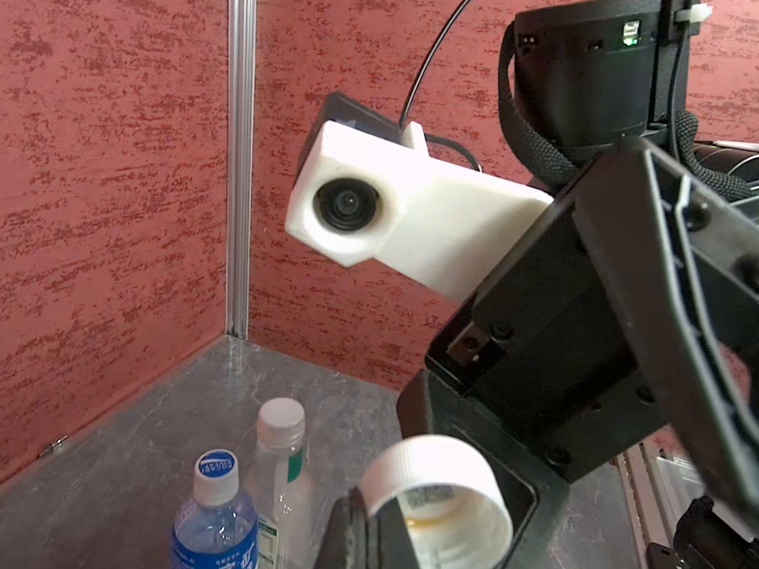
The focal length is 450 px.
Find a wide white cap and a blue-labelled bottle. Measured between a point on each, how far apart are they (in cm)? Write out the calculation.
Wide white cap: at (439, 478), depth ≈ 8.4 cm
Blue-labelled bottle: at (217, 537), depth ≈ 31.8 cm
Offset in the image plane ≈ 18.6 cm
Depth offset = 31.8 - 8.4 = 23.4 cm
Straight-line distance = sqrt(offset in the image plane^2 + depth offset^2) = sqrt(18.6^2 + 23.4^2) = 29.9 cm
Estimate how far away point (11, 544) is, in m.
0.467
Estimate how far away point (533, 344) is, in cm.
14.9
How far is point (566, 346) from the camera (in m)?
0.146
